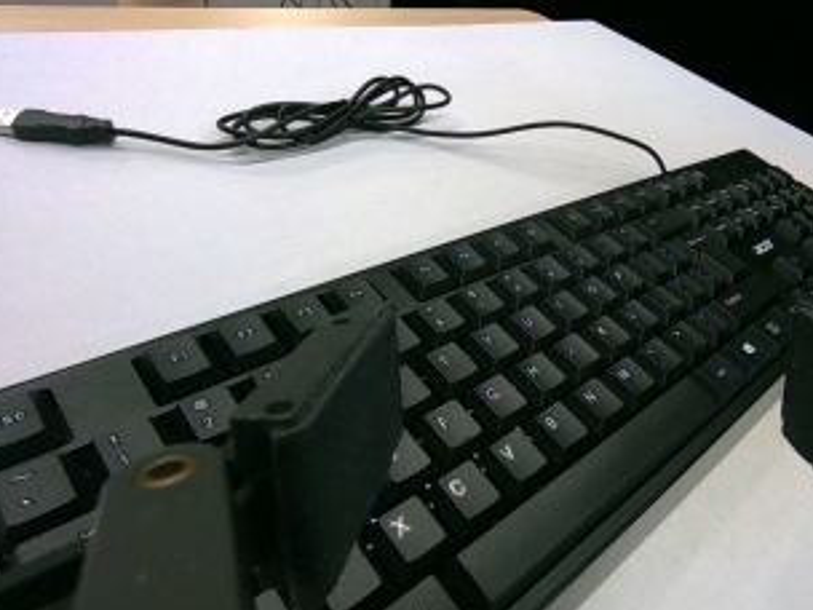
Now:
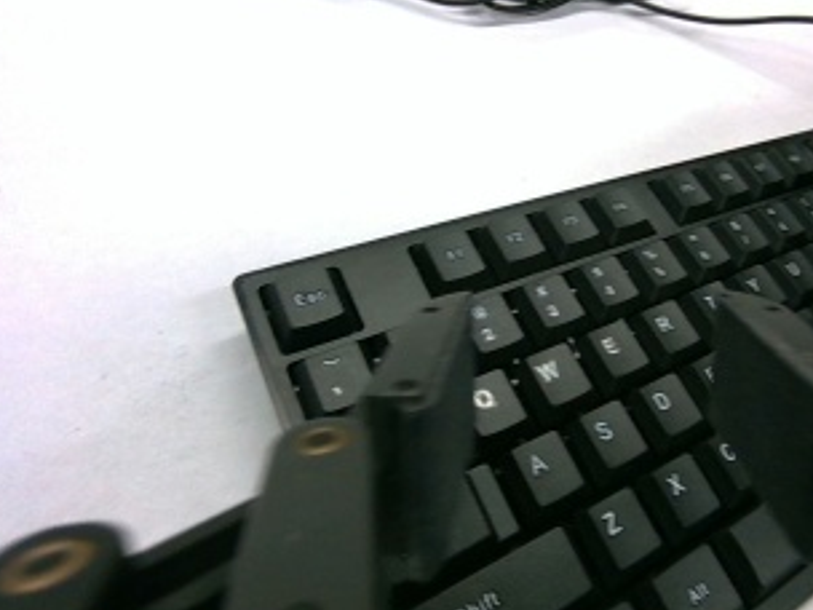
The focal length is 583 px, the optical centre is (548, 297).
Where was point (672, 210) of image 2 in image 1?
[412, 289]
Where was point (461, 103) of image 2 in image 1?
[221, 230]
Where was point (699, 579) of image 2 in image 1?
[423, 608]
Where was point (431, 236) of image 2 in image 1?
[156, 347]
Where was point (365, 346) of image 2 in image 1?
[68, 458]
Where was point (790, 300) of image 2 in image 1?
[526, 348]
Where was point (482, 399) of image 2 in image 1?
hidden
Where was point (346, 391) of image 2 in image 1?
[37, 502]
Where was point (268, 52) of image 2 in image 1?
[9, 209]
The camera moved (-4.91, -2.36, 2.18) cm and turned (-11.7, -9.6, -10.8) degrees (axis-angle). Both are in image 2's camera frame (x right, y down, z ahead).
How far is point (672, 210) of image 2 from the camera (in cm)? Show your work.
In image 1: (412, 289)
Lens distortion: small
With the camera's turn undone = (412, 289) rotated by (11.7, 9.6, 10.8) degrees = (525, 153)
Disparity in x = 525 - 672 = -147 px
Pixels from centre = 525 - 548 = -23 px
Depth = (focal length · move right - pixels from centre · move ahead) / disparity = (583 · (-4.91) - (-23) · 2.18) / (-147) = (-2862.53 - (-50.14)) / (-147) = -2812.39 / (-147) = 19.1 cm
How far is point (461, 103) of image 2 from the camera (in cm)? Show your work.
In image 1: (221, 230)
Lens distortion: small
With the camera's turn undone = (221, 230) rotated by (11.7, 9.6, 10.8) degrees = (354, 64)
Disparity in x = 354 - 461 = -107 px
Pixels from centre = 354 - 548 = -194 px
Depth = (focal length · move right - pixels from centre · move ahead) / disparity = (583 · (-4.91) - (-194) · 2.18) / (-107) = (-2862.53 - (-422.92)) / (-107) = -2439.61 / (-107) = 22.8 cm
